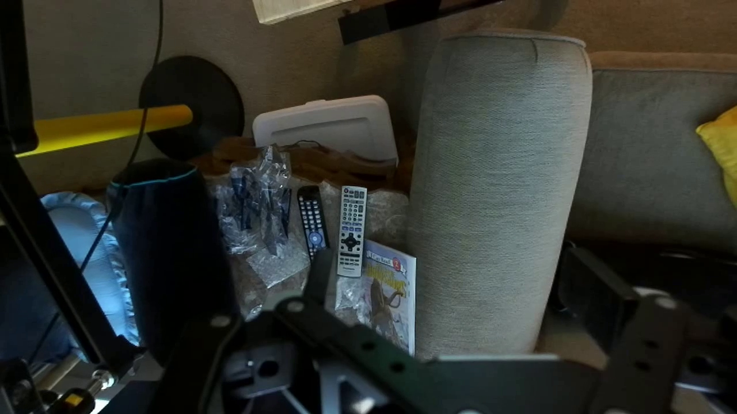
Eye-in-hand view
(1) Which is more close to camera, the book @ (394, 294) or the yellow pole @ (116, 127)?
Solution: That would be the book.
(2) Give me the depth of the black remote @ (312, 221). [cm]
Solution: Approximately 83.8 cm.
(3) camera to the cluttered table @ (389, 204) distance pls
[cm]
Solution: Roughly 84.9 cm from the viewpoint.
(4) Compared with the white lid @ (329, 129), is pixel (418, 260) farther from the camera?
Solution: no
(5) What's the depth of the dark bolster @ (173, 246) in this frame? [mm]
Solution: It's roughly 781 mm from the lens.
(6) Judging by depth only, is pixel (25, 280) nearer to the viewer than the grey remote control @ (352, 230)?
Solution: no
